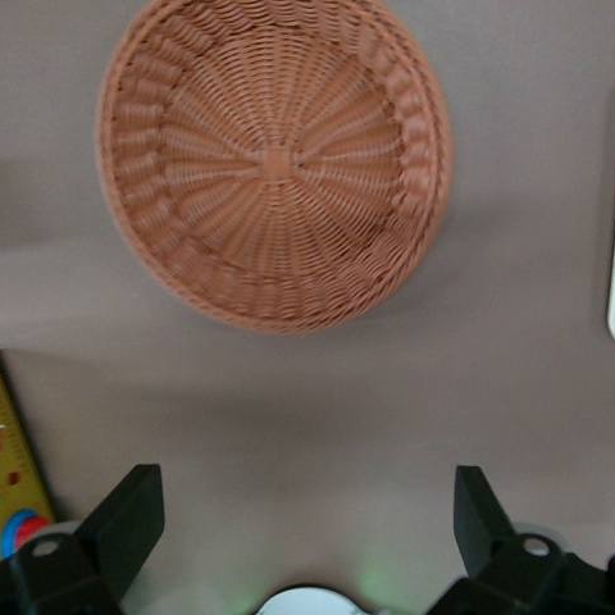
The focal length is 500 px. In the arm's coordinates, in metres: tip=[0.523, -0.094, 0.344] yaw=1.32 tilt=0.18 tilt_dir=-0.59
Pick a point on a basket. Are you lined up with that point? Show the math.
Basket: at (276, 133)
Where the gripper would land: (355, 255)
Offset right in the image: about -0.068 m
Offset up in the image: about 0.109 m
Image right, in the arm's axes = (cos(yaw), sin(yaw)) = (cos(1.32), sin(1.32)) = (0.248, 0.969)
Image up, in the arm's axes = (-sin(yaw), cos(yaw)) = (-0.969, 0.248)
Move = offset right * image right + offset up * image up = -0.068 * (0.248, 0.969) + 0.109 * (-0.969, 0.248) = (-0.122, -0.039) m
Goal = tip + move = (0.523, -0.094) + (-0.122, -0.039) = (0.401, -0.133) m
Length of the move = sqrt((-0.122)^2 + (-0.039)^2) = 0.128 m
Lined up (within 0.02 m)? 0.128 >= 0.02, so no
